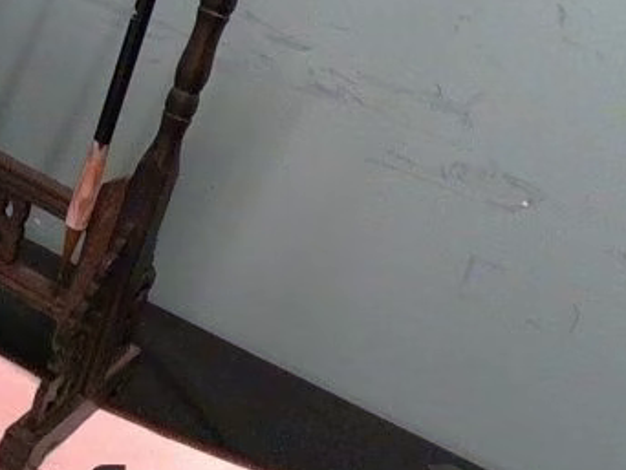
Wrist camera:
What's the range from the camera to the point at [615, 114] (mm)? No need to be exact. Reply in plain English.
The point at [615, 114] sits about 364 millimetres away.
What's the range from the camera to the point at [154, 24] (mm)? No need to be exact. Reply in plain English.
The point at [154, 24] sits about 399 millimetres away.
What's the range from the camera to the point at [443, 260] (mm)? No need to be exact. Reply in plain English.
The point at [443, 260] sits about 401 millimetres away.
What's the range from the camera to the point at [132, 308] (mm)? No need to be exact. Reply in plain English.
The point at [132, 308] sits about 320 millimetres away.
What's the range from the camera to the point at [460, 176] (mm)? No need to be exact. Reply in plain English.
The point at [460, 176] sits about 387 millimetres away.
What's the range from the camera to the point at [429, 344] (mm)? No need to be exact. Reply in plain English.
The point at [429, 344] sits about 416 millimetres away.
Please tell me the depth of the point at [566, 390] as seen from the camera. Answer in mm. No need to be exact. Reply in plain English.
Roughly 409 millimetres from the viewpoint.
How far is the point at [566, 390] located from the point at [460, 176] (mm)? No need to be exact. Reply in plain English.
They're about 134 millimetres apart.
